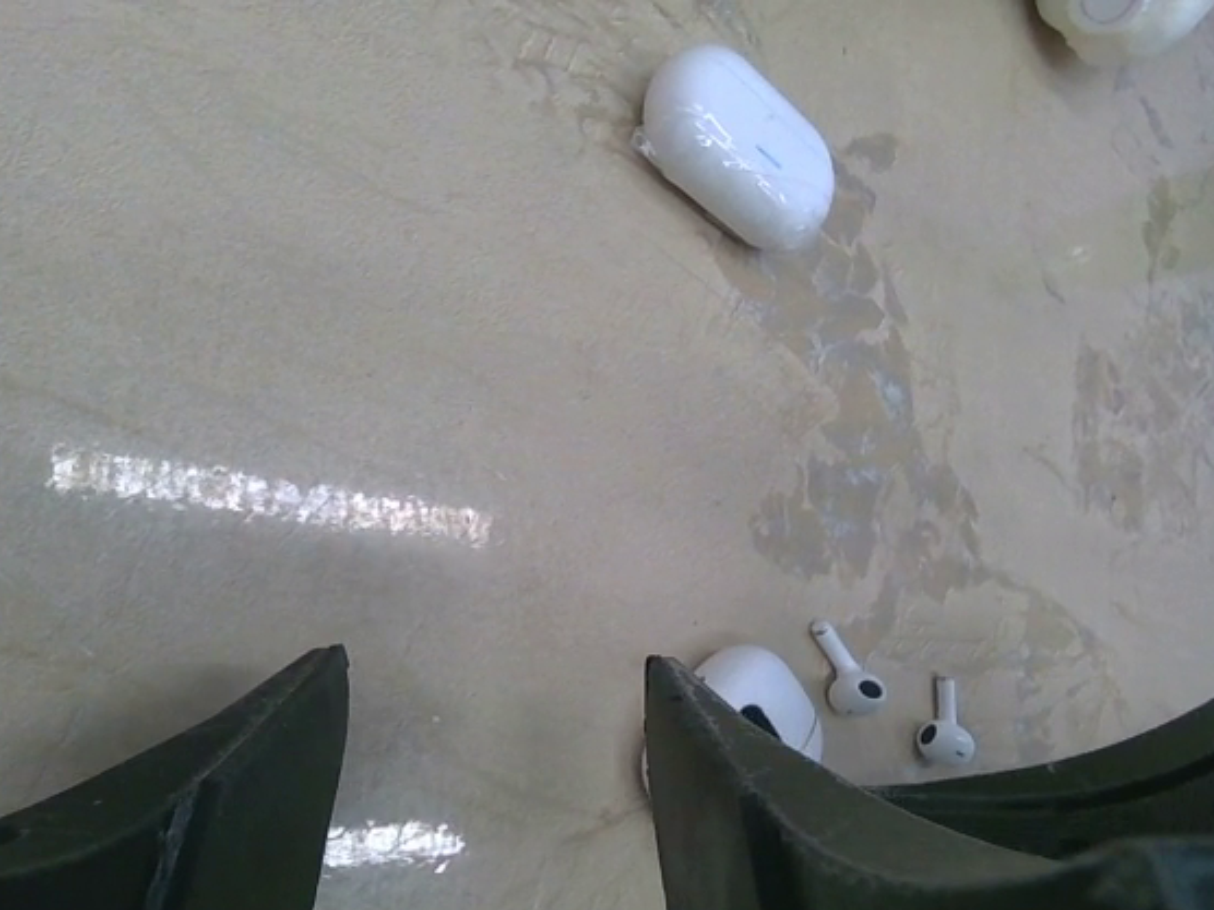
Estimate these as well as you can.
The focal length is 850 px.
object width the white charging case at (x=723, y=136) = 3.8 cm
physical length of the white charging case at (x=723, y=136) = 6.4 cm
